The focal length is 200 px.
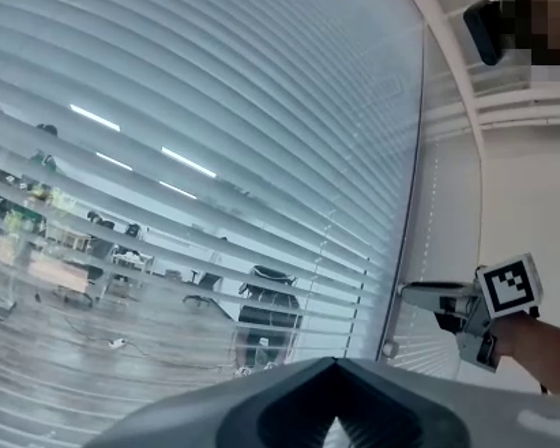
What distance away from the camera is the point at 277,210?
223 millimetres

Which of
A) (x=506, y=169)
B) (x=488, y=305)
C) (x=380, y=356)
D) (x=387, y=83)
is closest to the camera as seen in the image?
(x=488, y=305)

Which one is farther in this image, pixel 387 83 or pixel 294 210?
pixel 387 83

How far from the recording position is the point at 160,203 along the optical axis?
163 millimetres

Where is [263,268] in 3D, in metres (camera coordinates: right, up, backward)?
(-0.018, -0.046, -0.211)

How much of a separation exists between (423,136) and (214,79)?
1.693ft

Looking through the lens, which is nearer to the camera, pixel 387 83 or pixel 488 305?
pixel 488 305

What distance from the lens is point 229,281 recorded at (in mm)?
190

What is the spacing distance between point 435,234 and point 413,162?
0.728 ft

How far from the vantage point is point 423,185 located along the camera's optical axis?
0.421 metres

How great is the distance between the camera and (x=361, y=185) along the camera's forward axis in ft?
0.988

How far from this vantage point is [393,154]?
1.180 ft

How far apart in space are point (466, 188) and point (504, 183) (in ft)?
2.581

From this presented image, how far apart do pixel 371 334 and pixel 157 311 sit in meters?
0.310

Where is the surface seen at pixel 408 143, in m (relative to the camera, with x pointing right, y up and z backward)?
(0.277, 0.193, -0.398)

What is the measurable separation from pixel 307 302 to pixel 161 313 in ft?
0.508

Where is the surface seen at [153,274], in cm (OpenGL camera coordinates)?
(-10.1, -3.6, -15.5)

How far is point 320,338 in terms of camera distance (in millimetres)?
240

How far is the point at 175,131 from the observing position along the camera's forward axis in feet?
0.560

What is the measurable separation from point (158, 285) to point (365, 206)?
0.284 metres

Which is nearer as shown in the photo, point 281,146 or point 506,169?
point 281,146

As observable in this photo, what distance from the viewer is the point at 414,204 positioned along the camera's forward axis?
38.6cm

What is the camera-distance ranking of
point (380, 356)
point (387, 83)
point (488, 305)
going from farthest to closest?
point (387, 83)
point (380, 356)
point (488, 305)
